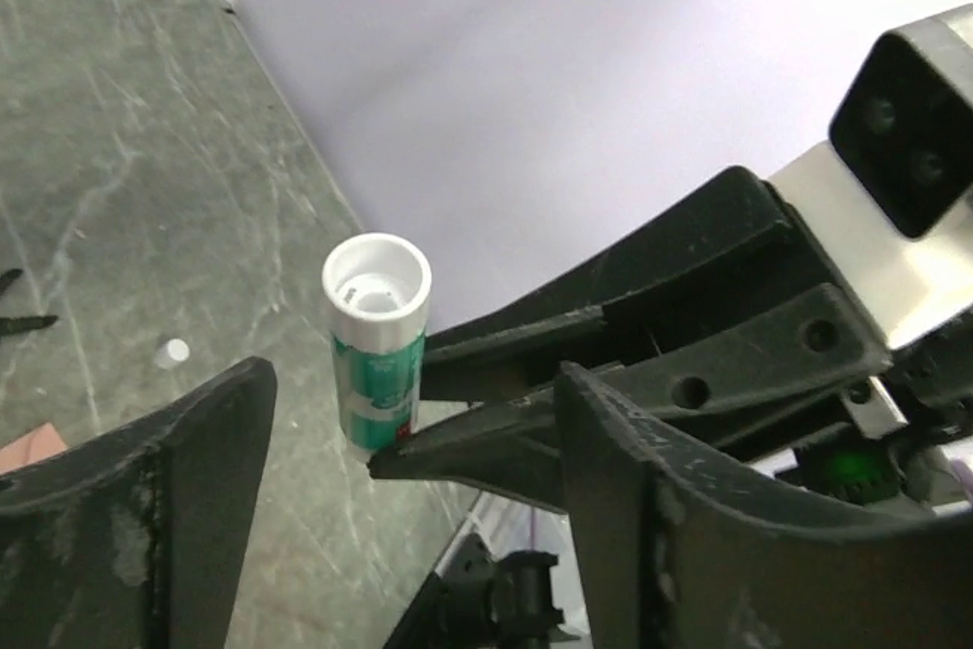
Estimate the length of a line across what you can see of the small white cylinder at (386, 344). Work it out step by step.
Physical span ≈ 1.8 cm
Endpoints: (332, 351), (423, 340)
Apparent span = √((423 − 332)² + (351 − 340)²) = 92 px
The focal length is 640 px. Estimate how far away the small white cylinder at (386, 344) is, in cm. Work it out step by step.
Depth = focal length × physical span / apparent span = 640 × 1.8 / 92 = 12.5 cm
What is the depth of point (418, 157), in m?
0.819
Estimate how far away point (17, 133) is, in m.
0.520
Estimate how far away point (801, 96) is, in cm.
62.4
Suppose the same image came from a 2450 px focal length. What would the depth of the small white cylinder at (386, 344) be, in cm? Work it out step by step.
Depth = focal length × physical span / apparent span = 2450 × 1.8 / 92 = 47.9 cm
